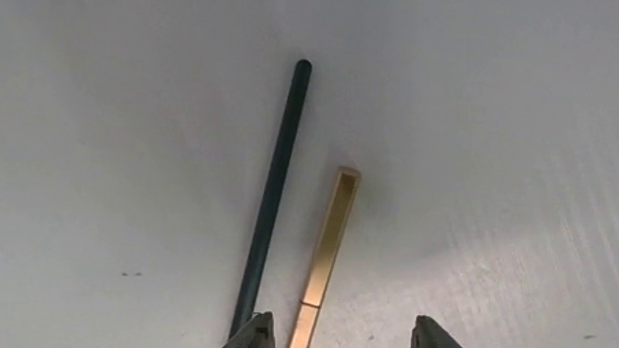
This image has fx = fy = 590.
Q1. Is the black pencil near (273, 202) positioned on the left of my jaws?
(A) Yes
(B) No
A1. (A) Yes

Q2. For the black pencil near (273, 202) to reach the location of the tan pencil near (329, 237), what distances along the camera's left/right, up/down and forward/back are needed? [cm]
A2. 1.6 centimeters to the right, 1.0 centimeters down, 0.2 centimeters forward

